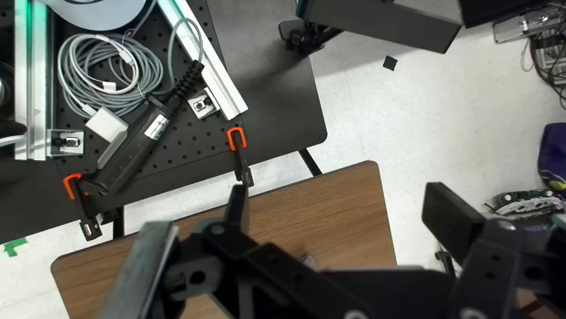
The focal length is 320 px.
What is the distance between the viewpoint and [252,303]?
0.10 metres

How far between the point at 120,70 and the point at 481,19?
1436 mm

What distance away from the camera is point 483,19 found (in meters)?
1.34

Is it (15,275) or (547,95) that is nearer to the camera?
(15,275)

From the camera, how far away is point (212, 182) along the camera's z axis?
124.0cm

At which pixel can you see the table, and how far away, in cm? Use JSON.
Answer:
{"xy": [318, 217], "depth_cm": 65.8}

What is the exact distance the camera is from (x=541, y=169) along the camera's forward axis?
162.5 centimetres

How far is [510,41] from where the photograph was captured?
1.51 meters

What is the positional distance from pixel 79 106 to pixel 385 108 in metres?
1.18

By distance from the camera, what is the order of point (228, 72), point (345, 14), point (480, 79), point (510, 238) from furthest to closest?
point (480, 79), point (228, 72), point (345, 14), point (510, 238)

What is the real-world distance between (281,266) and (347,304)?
2.2 cm

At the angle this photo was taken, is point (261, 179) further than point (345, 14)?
Yes

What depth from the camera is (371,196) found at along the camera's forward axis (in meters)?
0.68

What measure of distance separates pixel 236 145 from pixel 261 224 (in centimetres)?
16.6

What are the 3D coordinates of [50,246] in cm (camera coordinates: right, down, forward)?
(-84.5, 30.7, 117.4)

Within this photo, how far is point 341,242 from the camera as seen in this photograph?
2.221 ft

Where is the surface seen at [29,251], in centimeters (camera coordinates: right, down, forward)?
(-91.1, 32.3, 116.0)

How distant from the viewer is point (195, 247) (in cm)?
11.1

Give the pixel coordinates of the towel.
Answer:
(308, 261)
